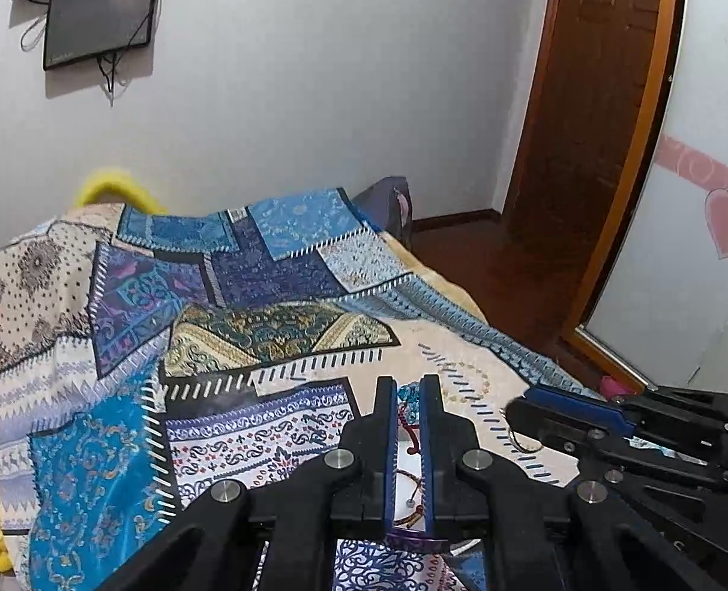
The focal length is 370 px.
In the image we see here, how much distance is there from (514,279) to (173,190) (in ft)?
5.19

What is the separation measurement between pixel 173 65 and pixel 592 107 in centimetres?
185.9

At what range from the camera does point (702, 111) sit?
616mm

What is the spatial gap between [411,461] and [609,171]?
1.79 m

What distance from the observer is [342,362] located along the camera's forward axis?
348 millimetres

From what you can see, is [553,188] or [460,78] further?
[553,188]

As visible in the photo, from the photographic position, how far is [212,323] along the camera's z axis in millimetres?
347

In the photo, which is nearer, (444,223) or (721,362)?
(721,362)

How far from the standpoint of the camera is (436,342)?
405 mm

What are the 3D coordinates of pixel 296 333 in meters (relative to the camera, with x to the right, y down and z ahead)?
(-0.069, 0.038, 0.371)

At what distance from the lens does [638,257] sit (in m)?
0.95

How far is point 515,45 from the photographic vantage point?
157.0 centimetres

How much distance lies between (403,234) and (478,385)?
4.031ft

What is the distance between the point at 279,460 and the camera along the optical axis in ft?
0.85

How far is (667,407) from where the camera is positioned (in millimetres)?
124

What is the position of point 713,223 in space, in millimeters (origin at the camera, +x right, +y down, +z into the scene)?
(997, -213, 691)

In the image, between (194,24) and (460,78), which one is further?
(460,78)

